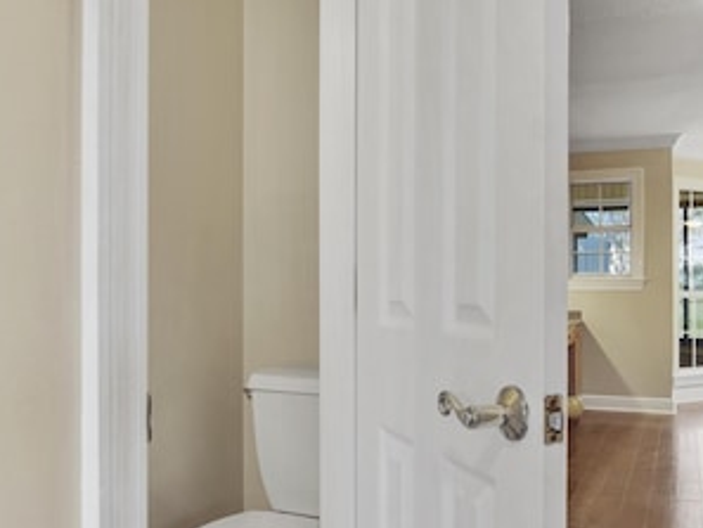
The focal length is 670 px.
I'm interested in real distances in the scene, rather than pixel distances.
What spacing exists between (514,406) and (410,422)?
0.30m

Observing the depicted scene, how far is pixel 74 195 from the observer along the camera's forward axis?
812 mm

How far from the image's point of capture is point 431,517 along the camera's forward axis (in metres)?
1.07

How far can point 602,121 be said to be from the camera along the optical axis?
531cm

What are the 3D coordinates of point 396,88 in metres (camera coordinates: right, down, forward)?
(0.08, -0.30, 1.19)

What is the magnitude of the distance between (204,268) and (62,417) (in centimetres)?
150

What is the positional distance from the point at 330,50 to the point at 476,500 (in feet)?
2.83

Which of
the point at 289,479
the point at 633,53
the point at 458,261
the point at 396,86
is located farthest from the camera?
the point at 633,53

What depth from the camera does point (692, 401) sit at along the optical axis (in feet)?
20.0

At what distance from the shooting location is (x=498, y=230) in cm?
92

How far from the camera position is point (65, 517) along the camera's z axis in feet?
2.58

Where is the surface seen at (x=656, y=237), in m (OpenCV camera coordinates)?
(2.81, -0.24, 5.89)

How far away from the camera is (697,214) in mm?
6356

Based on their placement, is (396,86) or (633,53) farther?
(633,53)

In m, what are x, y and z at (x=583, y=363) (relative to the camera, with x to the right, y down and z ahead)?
(2.20, 0.94, 6.11)

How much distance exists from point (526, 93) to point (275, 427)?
1.45m

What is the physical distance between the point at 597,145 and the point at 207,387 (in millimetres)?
4910

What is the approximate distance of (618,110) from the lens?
4.96 m

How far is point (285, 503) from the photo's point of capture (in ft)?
6.74

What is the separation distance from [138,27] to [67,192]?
225 millimetres

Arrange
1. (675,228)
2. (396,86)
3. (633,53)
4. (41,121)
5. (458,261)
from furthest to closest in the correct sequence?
(675,228), (633,53), (396,86), (458,261), (41,121)

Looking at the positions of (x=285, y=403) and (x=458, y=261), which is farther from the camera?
(x=285, y=403)

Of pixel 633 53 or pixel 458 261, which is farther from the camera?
pixel 633 53
